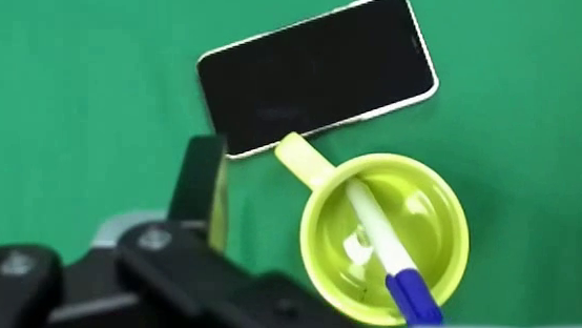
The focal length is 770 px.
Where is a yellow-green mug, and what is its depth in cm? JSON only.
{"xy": [418, 201], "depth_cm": 45.0}
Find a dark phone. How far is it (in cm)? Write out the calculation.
Location: (334, 69)
Edges: (208, 111), (422, 39)
Size in the image = √((422 - 208)² + (111 - 39)²) = 226 px
Real size ≈ 14.7 cm
Distance from the camera = focal length · real size / size in the image = 770 · 14.7 / 226 = 50.1 cm
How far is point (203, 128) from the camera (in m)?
0.508
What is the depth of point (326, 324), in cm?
8.9
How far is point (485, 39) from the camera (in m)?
0.500
